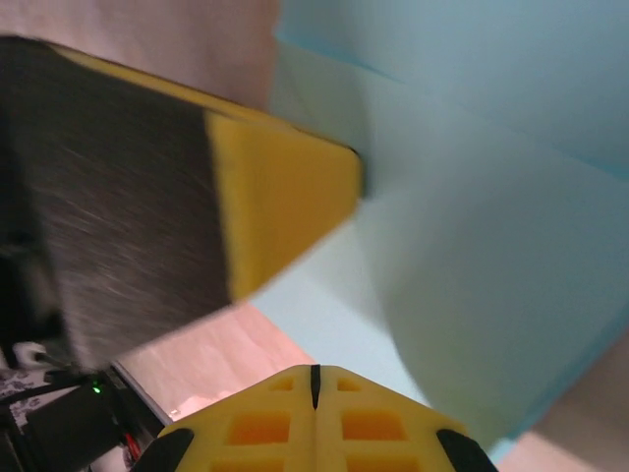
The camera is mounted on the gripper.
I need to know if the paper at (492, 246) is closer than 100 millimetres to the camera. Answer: Yes
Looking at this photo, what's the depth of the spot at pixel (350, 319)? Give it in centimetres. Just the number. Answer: 11.4
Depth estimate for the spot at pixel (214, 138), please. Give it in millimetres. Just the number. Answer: 62
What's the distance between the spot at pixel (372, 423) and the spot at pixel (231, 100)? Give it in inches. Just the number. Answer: 3.8
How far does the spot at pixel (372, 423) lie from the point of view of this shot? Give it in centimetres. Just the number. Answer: 7.1
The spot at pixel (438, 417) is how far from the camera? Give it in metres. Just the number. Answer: 0.066
